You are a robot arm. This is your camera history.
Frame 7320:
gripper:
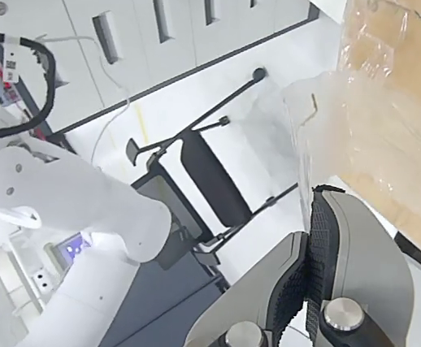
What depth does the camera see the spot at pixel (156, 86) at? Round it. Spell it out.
one hundred ten centimetres

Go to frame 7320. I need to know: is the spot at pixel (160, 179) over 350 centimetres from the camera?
nope

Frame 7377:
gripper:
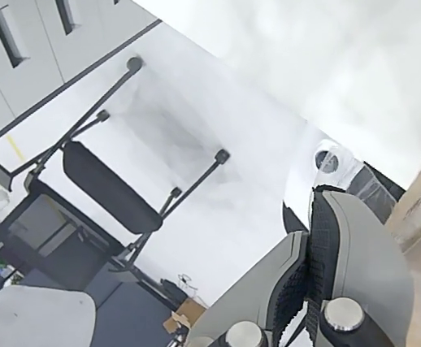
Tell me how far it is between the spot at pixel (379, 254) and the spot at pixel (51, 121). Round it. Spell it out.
two hundred thirty-five centimetres

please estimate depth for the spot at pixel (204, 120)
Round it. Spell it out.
one hundred fifty-six centimetres

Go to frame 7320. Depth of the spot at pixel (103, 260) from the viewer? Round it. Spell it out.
sixty centimetres

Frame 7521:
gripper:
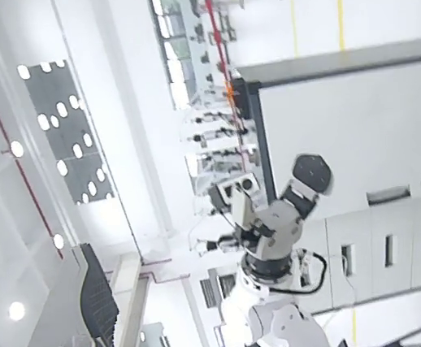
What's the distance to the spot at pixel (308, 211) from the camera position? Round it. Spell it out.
forty-eight centimetres

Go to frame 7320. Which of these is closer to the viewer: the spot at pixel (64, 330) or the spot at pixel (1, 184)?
the spot at pixel (1, 184)

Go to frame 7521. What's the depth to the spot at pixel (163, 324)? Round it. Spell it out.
six hundred twenty-five centimetres

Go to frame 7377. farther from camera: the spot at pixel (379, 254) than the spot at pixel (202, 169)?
nope

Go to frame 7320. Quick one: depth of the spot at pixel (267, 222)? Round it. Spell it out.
two hundred twenty-one centimetres

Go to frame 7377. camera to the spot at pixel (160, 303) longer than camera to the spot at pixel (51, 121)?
yep

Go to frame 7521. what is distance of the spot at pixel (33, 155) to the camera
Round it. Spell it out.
five hundred sixty-nine centimetres

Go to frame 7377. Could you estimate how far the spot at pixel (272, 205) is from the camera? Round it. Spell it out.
one hundred sixty-two centimetres

